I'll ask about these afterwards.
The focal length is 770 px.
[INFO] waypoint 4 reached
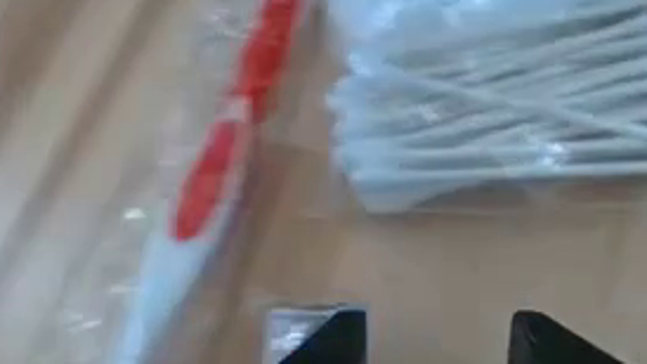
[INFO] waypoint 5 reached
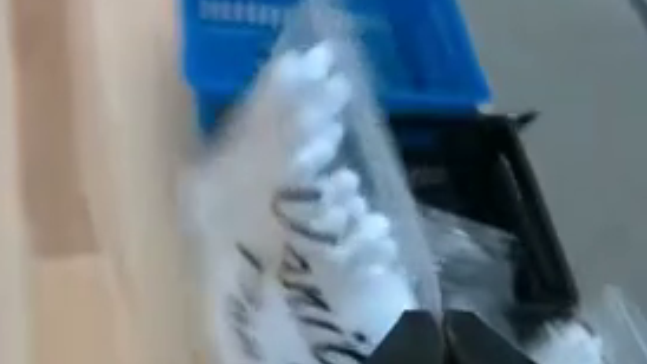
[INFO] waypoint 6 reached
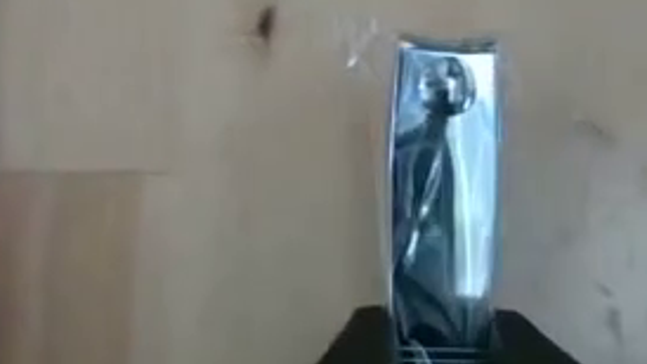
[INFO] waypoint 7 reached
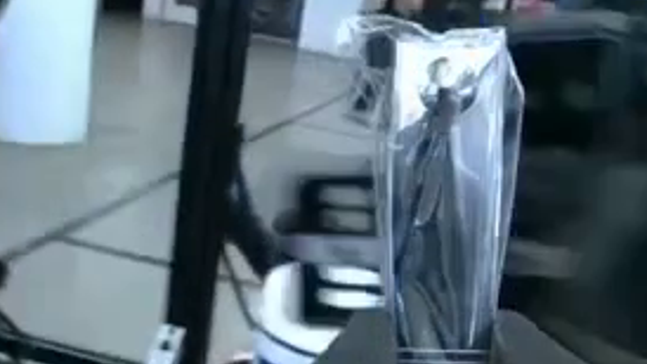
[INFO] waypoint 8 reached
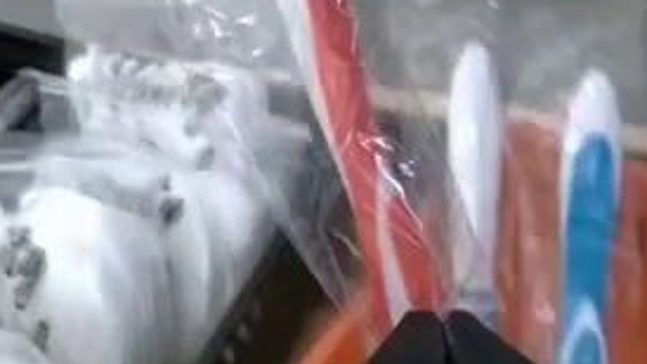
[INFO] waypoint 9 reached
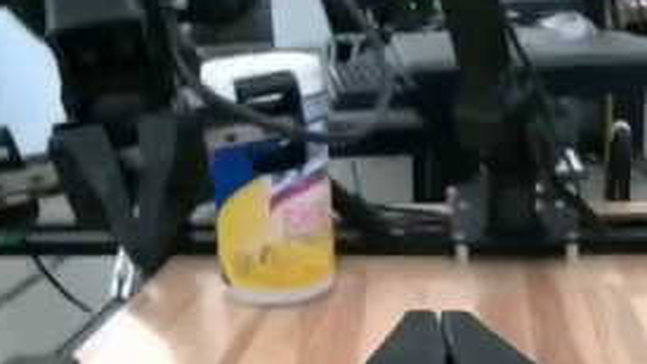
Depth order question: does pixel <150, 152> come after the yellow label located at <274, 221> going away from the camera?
no
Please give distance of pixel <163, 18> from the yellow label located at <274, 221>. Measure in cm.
~28.6 cm
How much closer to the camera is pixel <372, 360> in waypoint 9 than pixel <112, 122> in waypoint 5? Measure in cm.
31.6 cm
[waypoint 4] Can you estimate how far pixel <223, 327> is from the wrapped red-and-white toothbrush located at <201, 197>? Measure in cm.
~2.8 cm
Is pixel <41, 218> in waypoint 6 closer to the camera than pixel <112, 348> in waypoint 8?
yes
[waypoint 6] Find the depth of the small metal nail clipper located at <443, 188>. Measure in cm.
~9.8 cm
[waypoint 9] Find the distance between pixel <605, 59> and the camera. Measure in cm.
~113.4 cm
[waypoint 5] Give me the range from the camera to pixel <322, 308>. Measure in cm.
~15.2 cm
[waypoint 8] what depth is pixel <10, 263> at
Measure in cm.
~18.7 cm
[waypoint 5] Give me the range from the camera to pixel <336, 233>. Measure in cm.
~15.1 cm
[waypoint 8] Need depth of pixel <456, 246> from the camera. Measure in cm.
~13.7 cm
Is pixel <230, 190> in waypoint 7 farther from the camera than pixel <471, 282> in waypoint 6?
yes
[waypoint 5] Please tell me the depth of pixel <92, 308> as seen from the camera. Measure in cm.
~33.4 cm
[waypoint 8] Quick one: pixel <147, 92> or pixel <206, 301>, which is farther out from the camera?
pixel <147, 92>
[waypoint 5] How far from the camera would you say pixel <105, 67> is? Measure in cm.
~42.2 cm
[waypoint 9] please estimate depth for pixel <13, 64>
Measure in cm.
~446.3 cm
